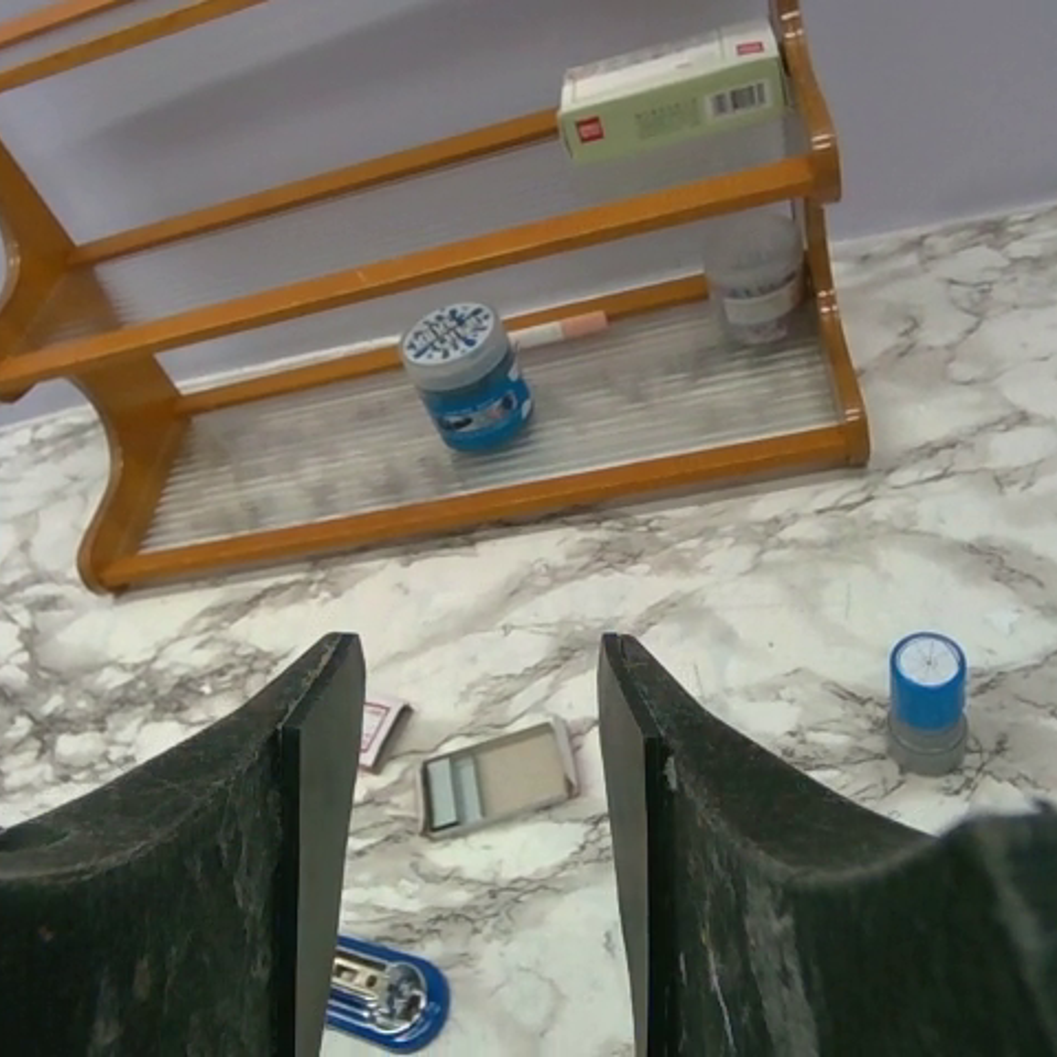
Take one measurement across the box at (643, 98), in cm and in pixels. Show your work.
Physical size ~ 11.1 cm
Endpoints: (560, 120), (780, 64)
Size in pixels = sqrt((780 - 560)**2 + (120 - 64)**2) = 227 px
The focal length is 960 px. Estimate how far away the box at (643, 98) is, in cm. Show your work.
Distance = focal length * physical size / size in pixels = 960 * 11.1 / 227 = 46.9 cm
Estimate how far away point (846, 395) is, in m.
0.508
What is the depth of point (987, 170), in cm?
62.1
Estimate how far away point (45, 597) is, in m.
0.665
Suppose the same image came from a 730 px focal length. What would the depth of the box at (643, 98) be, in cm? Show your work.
Distance = focal length * physical size / size in pixels = 730 * 11.1 / 227 = 35.7 cm
